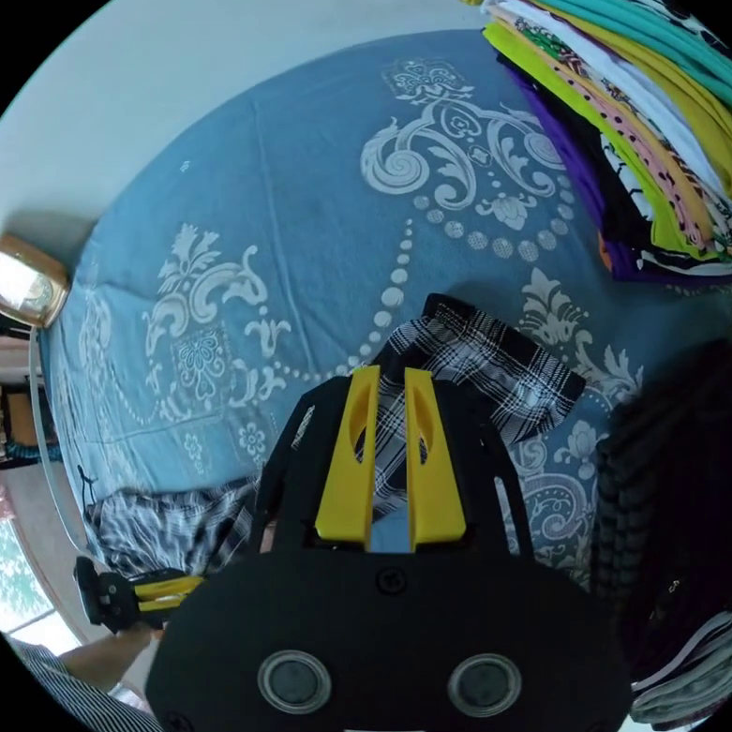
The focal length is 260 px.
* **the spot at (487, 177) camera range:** 0.176 m
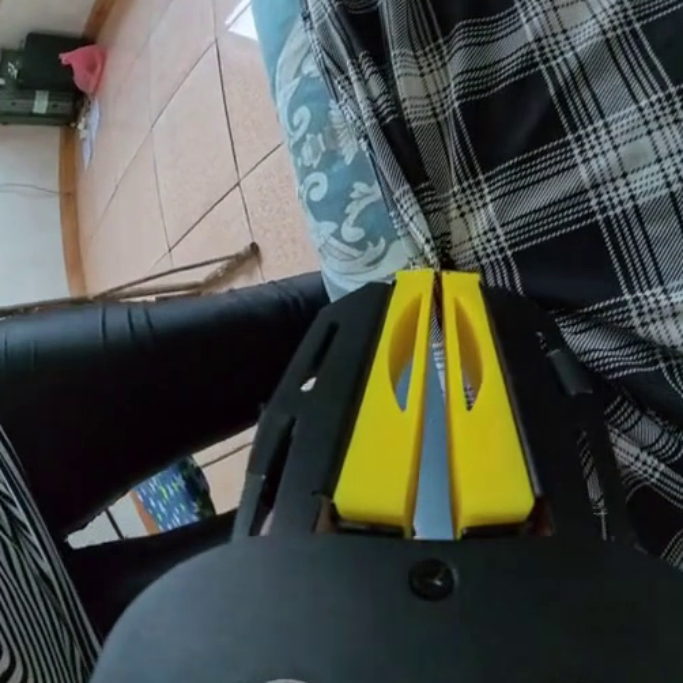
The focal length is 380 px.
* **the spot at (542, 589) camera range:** 0.043 m
